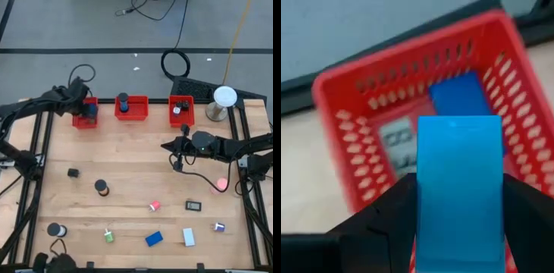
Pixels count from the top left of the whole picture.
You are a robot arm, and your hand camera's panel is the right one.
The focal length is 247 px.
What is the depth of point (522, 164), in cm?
16.4
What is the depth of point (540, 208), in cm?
7.3
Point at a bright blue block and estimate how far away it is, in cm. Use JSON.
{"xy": [460, 182], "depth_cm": 9.4}
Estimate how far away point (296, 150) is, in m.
0.183
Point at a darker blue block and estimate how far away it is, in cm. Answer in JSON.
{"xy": [462, 94], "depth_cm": 16.9}
